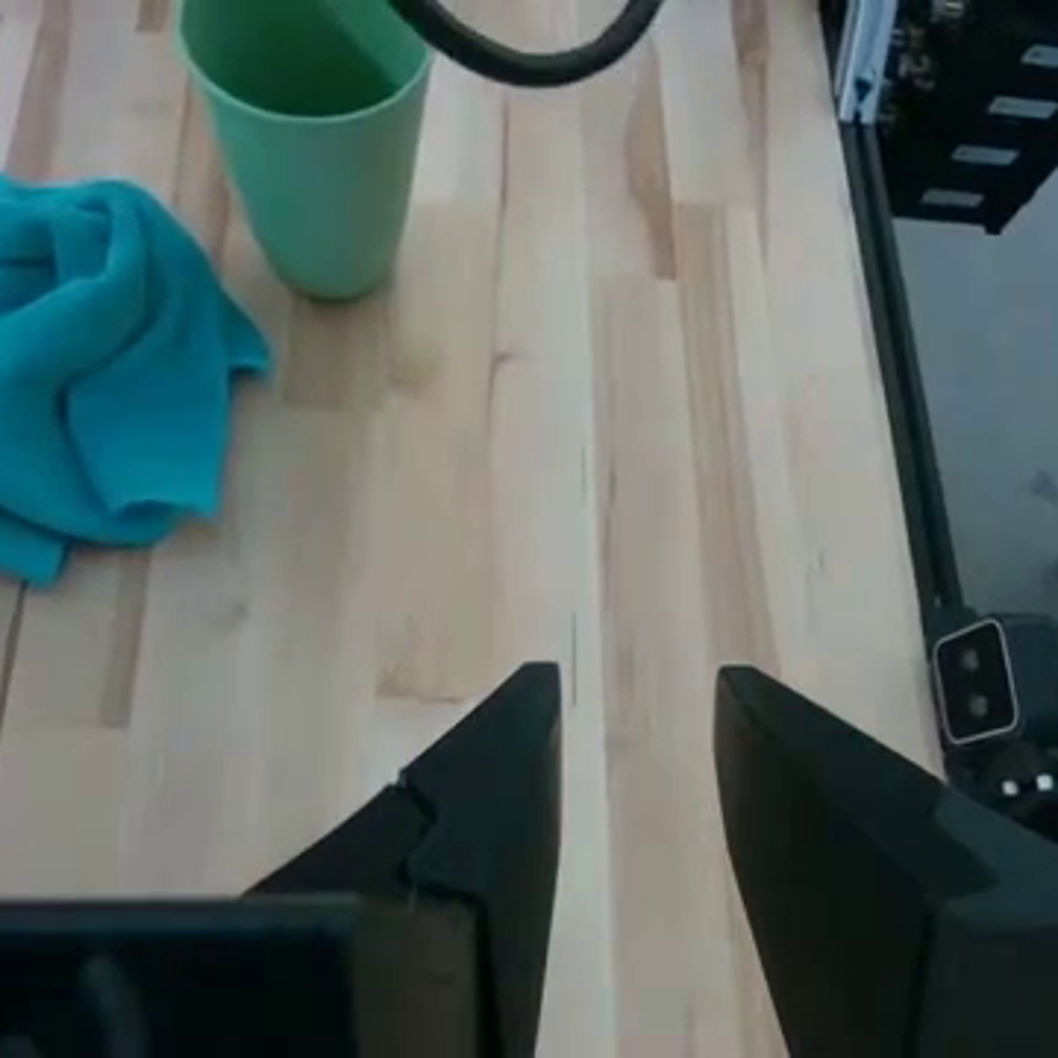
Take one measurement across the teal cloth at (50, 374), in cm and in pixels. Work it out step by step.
Physical size ≈ 15.4 cm
Edge pixels: (17, 574), (83, 186)
Size in pixels = √((83 - 17)² + (574 - 186)²) = 394 px
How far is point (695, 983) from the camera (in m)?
0.35
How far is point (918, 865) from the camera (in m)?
0.06
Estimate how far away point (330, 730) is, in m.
0.36
